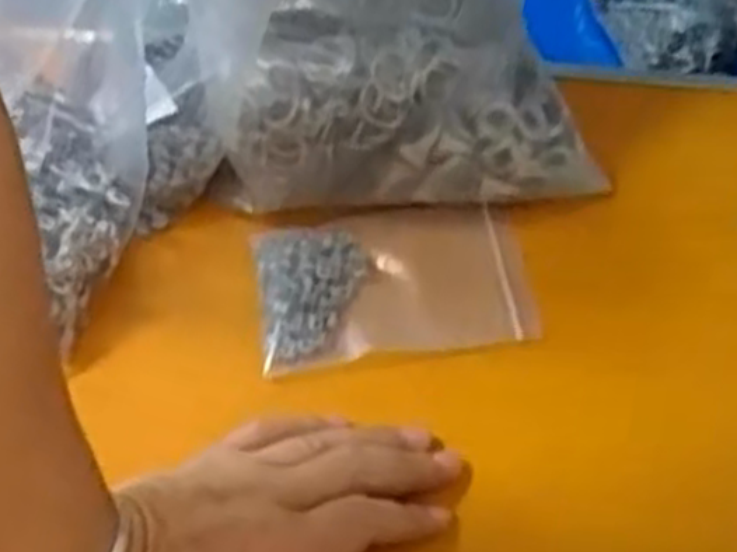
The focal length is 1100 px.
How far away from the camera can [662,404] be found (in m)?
0.46

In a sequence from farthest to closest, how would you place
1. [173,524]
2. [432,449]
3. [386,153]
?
[386,153] > [432,449] > [173,524]

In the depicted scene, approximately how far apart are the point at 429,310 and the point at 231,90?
0.439 feet

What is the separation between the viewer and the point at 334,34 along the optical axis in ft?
1.58

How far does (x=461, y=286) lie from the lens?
19.32 inches

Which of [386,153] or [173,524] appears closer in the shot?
[173,524]

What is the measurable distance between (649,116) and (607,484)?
0.639ft

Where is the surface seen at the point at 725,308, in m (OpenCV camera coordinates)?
(0.155, 0.014, 0.477)

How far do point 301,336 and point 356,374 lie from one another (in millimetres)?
31

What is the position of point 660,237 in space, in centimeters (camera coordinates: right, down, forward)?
(13.2, -1.7, 49.6)

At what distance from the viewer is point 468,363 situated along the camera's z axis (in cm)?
47.3

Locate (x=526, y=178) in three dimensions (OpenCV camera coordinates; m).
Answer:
(0.073, -0.045, 0.508)

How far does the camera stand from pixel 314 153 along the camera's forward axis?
0.49 m

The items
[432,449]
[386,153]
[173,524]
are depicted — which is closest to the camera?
[173,524]

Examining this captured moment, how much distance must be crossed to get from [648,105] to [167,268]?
24.8 centimetres

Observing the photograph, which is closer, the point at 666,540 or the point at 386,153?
the point at 666,540

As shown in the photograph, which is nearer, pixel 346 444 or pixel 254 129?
pixel 346 444

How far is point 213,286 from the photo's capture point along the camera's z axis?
0.50 m

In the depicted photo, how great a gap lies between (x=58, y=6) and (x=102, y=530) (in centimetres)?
30.4

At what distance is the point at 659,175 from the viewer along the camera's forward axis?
515mm

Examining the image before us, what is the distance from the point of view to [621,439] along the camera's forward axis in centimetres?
45.5

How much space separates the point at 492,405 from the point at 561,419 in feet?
0.10

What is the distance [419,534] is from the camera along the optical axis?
0.42 m
